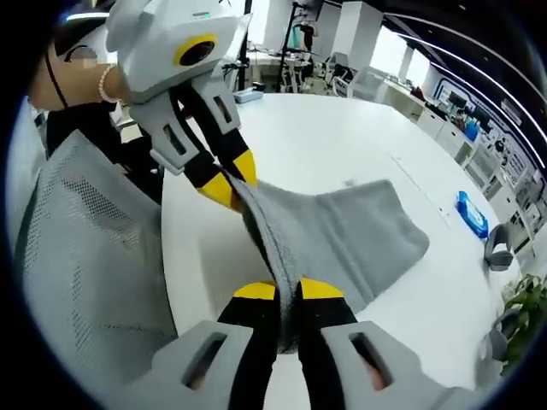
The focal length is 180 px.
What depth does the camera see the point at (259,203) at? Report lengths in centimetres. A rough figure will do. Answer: 14 centimetres.
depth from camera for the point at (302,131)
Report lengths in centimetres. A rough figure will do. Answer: 46 centimetres.
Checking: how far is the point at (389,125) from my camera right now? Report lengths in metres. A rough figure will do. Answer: 0.64 metres.
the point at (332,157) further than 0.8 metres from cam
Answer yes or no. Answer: No.
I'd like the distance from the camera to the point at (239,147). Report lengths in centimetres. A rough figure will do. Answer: 15 centimetres.
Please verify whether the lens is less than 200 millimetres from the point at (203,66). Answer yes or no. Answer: Yes.
